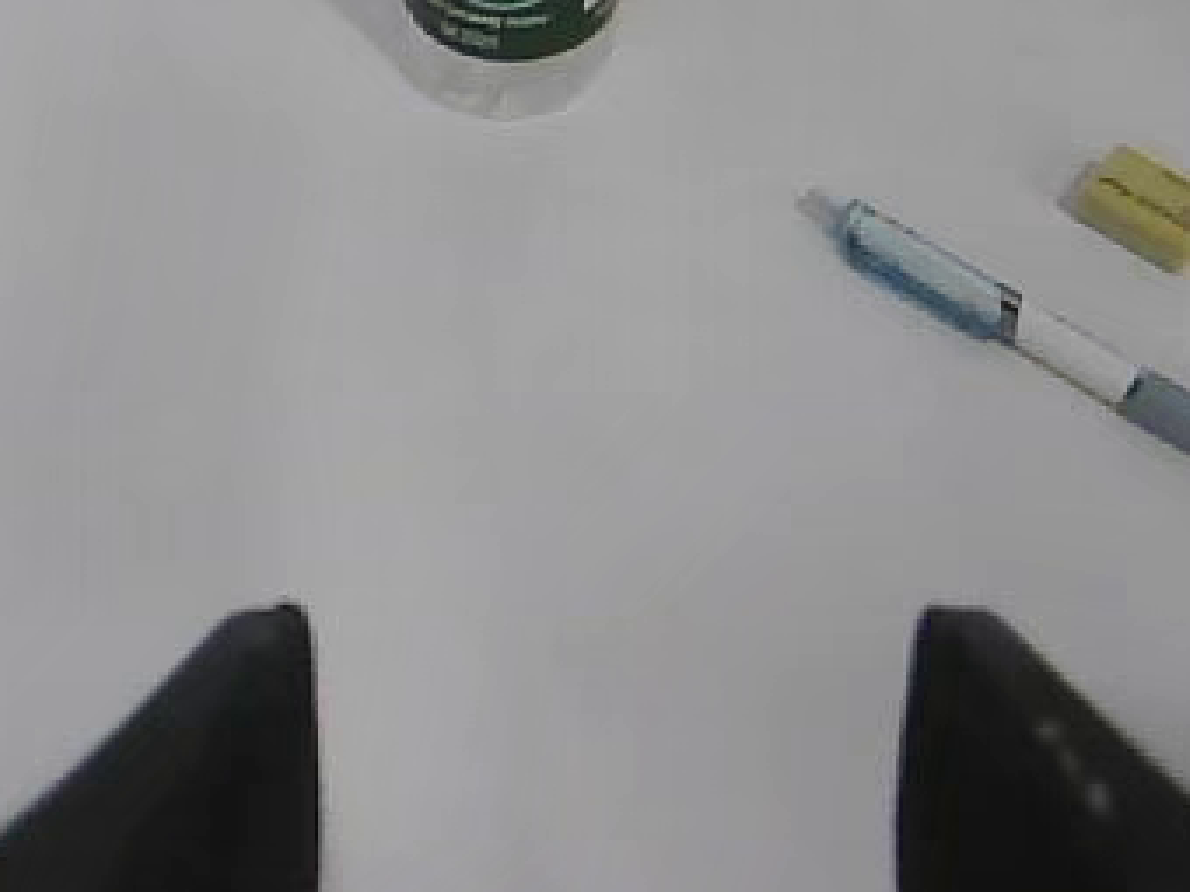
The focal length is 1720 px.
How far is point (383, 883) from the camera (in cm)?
34.5
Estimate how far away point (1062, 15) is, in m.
0.503
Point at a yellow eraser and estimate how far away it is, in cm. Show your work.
Pixel: (1153, 211)
Endpoints: (1124, 247), (1168, 167)
Apparent size = √((1168 − 1124)² + (247 − 167)²) = 91 px
True size ≈ 2.4 cm
Depth = focal length × true size / apparent size = 1720 × 2.4 / 91 = 45.4 cm
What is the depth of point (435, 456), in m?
0.406
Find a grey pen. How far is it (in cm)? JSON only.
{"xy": [883, 246], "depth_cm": 44.1}
